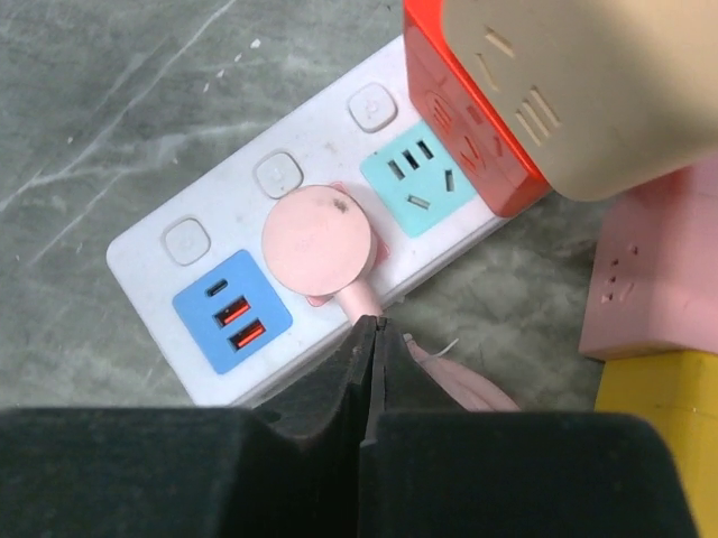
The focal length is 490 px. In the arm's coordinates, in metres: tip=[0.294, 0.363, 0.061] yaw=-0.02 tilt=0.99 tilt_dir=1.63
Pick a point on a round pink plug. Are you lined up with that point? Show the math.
Round pink plug: at (319, 238)
Where the gripper would land if lowered vertically: (397, 326)
Error right in the image ≈ -0.019 m
Error up in the image ≈ 0.029 m
Image right, in the arm's axes = (cos(yaw), sin(yaw)) = (cos(-0.02), sin(-0.02)) = (1.000, -0.020)
Image up, in the arm's axes = (-sin(yaw), cos(yaw)) = (0.020, 1.000)
Move = error right × image right + error up × image up = -0.019 × (1.000, -0.020) + 0.029 × (0.020, 1.000) = (-0.018, 0.029) m
New position = tip + move = (0.294, 0.363) + (-0.018, 0.029) = (0.276, 0.392) m
Distance to move = √((-0.018)² + 0.029²) = 0.034 m
Lined up (within 0.02 m)? 0.034 ≥ 0.02, so no
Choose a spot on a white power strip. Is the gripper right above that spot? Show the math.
White power strip: at (238, 214)
Where the gripper would land if lowered vertically: (397, 326)
Error right in the image ≈ -0.053 m
Error up in the image ≈ 0.041 m
Image right, in the arm's axes = (cos(yaw), sin(yaw)) = (cos(-0.02), sin(-0.02)) = (1.000, -0.020)
Image up, in the arm's axes = (-sin(yaw), cos(yaw)) = (0.020, 1.000)
Move = error right × image right + error up × image up = -0.053 × (1.000, -0.020) + 0.041 × (0.020, 1.000) = (-0.052, 0.042) m
New position = tip + move = (0.294, 0.363) + (-0.052, 0.042) = (0.242, 0.405) m
Distance to move = √((-0.052)² + 0.042²) = 0.067 m
Lined up (within 0.02 m)? 0.067 ≥ 0.02, so no
